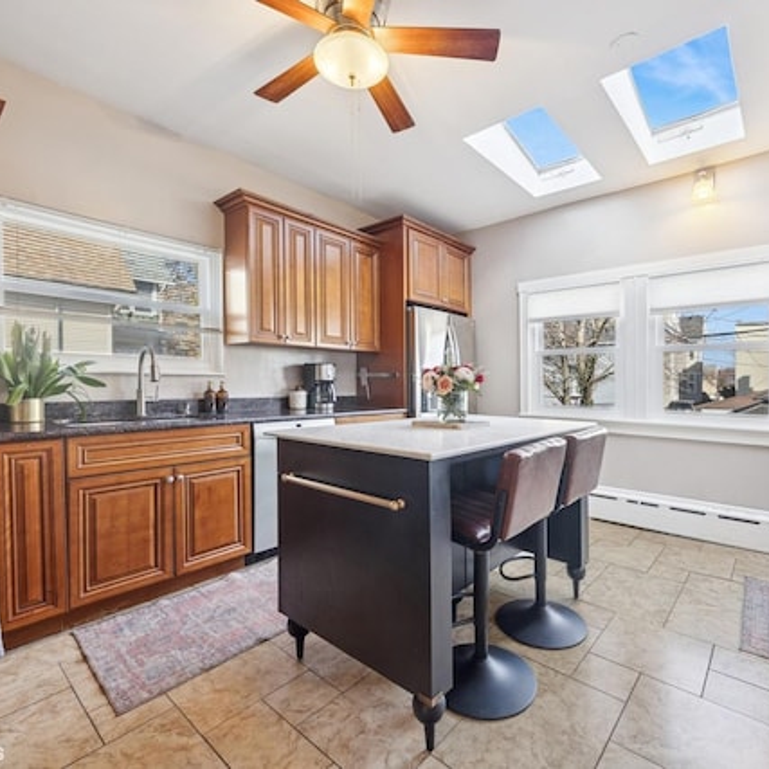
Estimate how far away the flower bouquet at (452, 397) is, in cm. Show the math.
Edge pixels: (420, 382), (484, 382)
Actual size ≈ 30.6 cm
Apparent size = 484 - 420 = 64 px
Focal length ≈ 450 px
Distance from the camera = focal length × actual size / apparent size = 450 × 30.6 / 64 = 215.2 cm
